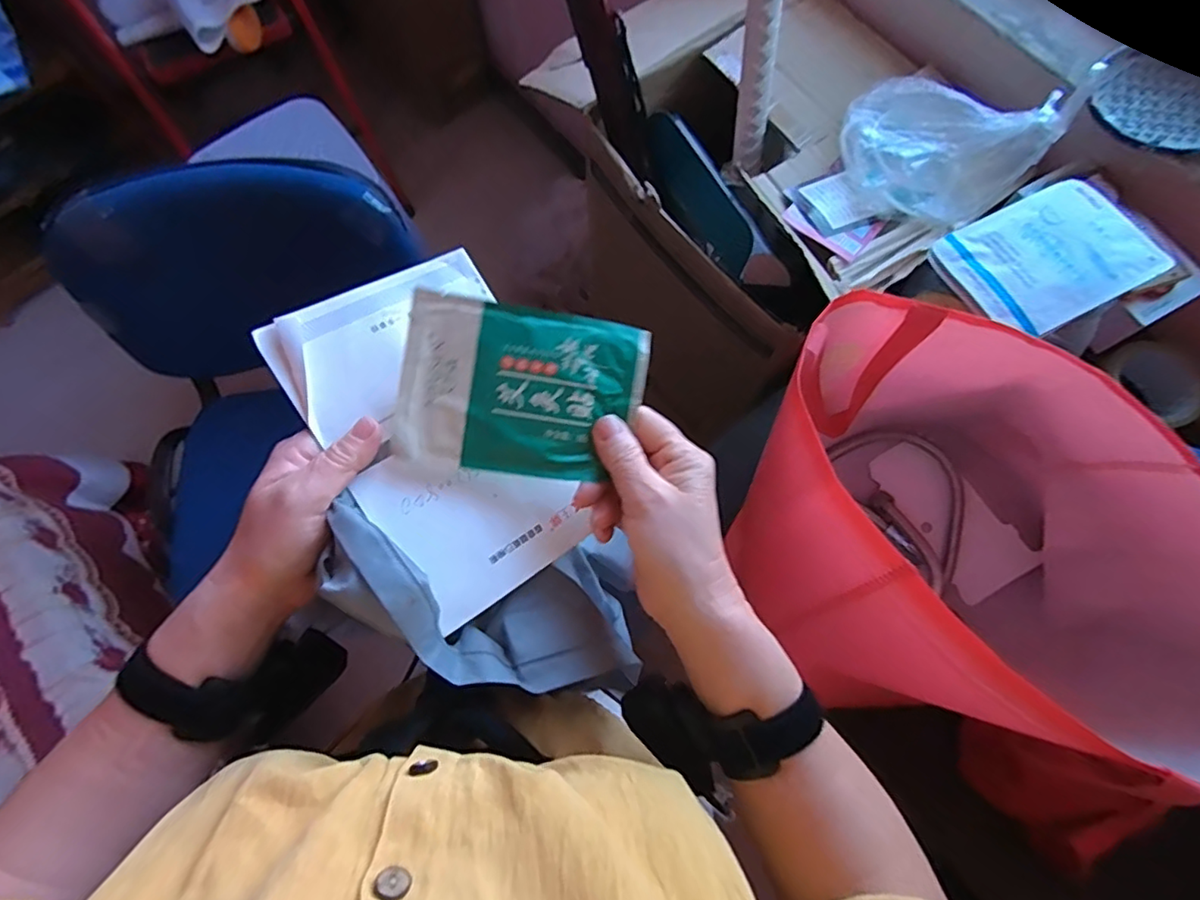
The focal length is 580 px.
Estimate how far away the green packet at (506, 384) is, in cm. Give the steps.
Edge pixels: (401, 368), (639, 407)
True size ≈ 14.0 cm
Apparent size = sqrt((639 - 401)^2 + (407 - 368)^2) = 241 px
Distance = focal length * true size / apparent size = 580 * 14.0 / 241 = 33.7 cm
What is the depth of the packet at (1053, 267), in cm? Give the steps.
Edge pixels: (930, 254), (1175, 266)
True size ≈ 21.8 cm
Apparent size = sqrt((1175 - 930)^2 + (266 - 254)^2) = 245 px
Distance = focal length * true size / apparent size = 580 * 21.8 / 245 = 51.6 cm
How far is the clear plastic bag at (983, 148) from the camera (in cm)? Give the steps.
Edge pixels: (843, 125), (1084, 104)
True size ≈ 25.0 cm
Apparent size = sqrt((1084 - 843)^2 + (125 - 104)^2) = 242 px
Distance = focal length * true size / apparent size = 580 * 25.0 / 242 = 59.9 cm
